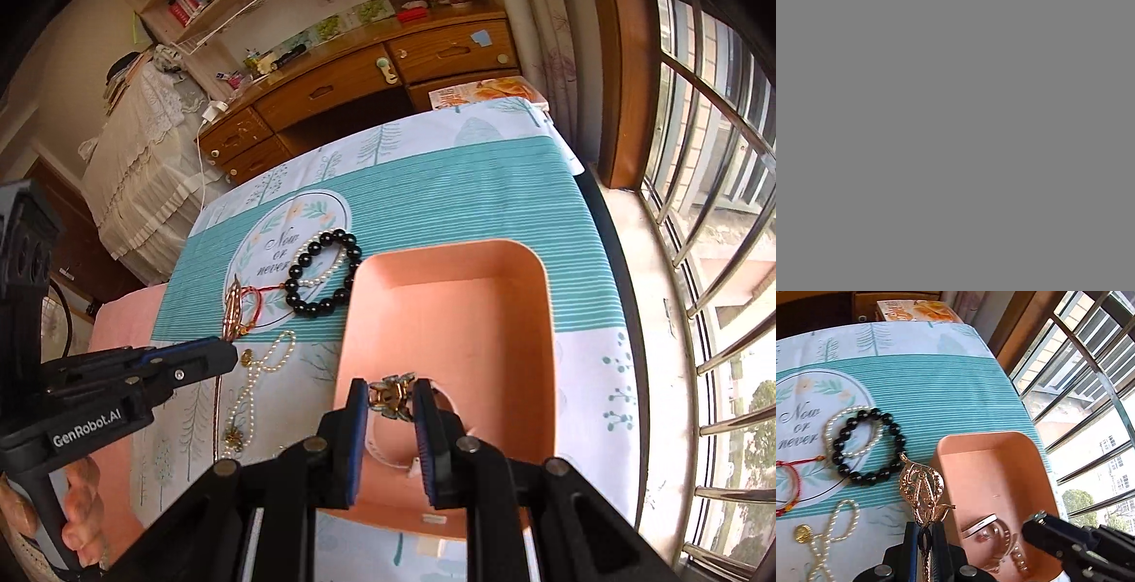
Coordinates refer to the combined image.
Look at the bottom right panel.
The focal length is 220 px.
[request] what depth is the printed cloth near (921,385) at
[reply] 305mm.
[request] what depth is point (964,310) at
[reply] 821mm.
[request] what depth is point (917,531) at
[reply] 104mm.
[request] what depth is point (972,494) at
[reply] 244mm.
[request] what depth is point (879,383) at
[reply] 284mm.
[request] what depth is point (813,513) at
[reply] 177mm.
